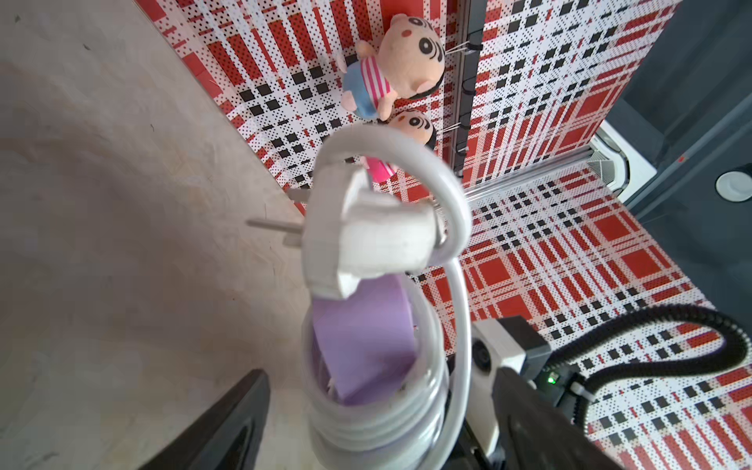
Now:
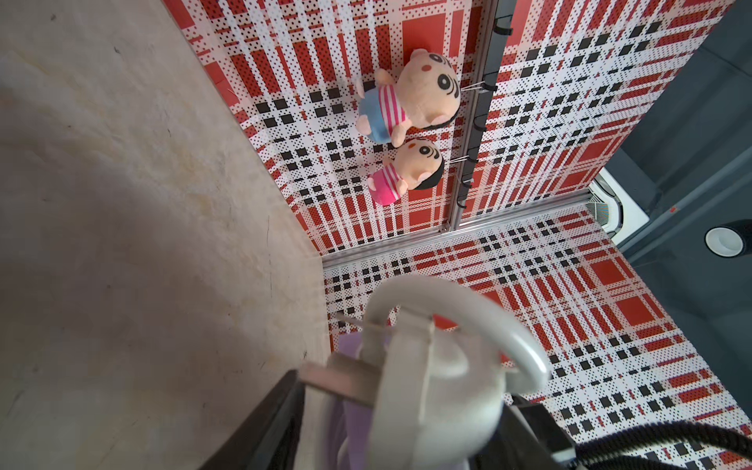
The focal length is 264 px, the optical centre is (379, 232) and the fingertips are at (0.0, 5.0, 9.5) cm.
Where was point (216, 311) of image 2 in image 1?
[219, 298]
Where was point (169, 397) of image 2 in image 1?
[179, 377]
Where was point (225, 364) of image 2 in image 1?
[233, 346]
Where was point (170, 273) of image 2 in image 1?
[168, 263]
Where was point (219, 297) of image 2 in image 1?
[220, 284]
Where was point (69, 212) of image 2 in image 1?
[60, 210]
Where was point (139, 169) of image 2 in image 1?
[126, 164]
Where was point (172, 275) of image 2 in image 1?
[171, 265]
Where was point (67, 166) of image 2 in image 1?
[53, 165]
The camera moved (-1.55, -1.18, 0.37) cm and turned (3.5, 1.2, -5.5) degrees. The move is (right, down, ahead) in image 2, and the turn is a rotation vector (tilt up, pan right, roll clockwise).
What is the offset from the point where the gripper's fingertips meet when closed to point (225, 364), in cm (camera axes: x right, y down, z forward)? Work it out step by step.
Match in image 1: (233, 346)
Lens distortion: small, but non-square pixels can throw off triangulation
Depth: about 27.8 cm
Right of the camera: about -16.4 cm
Down from the camera: about 13.1 cm
Offset = (right, down, depth) - fingertips = (-16.4, 13.1, 27.8) - (0.0, 5.0, 9.5) = (-16.4, 8.1, 18.3) cm
Would the fingertips close on that exact spot? no
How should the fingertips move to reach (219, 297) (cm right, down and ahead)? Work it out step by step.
Match in image 1: (220, 284)
Lens distortion: small, but non-square pixels can throw off triangulation
Depth: about 29.4 cm
Right of the camera: about -17.9 cm
Down from the camera: about 6.8 cm
Offset = (right, down, depth) - fingertips = (-17.9, 6.8, 29.4) - (0.0, 5.0, 9.5) = (-17.9, 1.8, 19.9) cm
Would the fingertips close on that exact spot? no
